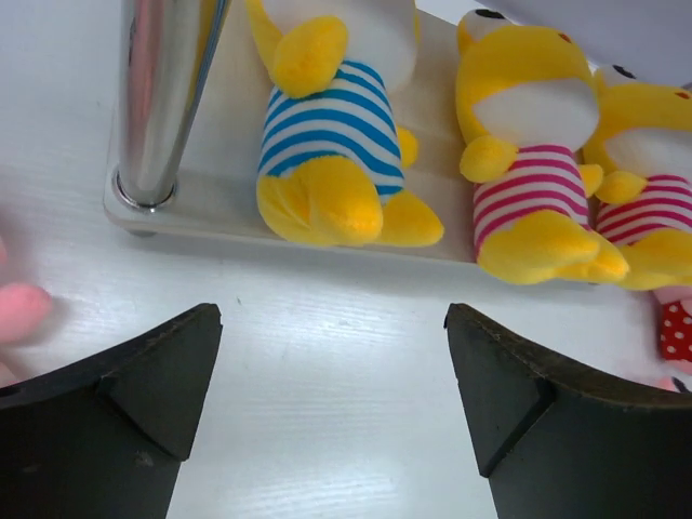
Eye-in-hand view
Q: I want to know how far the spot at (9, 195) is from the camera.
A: About 9.6in.
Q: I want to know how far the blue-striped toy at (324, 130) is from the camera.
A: About 7.2in.
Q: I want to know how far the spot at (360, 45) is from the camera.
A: About 8.1in.
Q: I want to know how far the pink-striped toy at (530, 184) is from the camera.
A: About 10.1in.
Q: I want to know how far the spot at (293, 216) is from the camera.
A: About 7.6in.
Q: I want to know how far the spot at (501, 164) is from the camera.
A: About 10.1in.
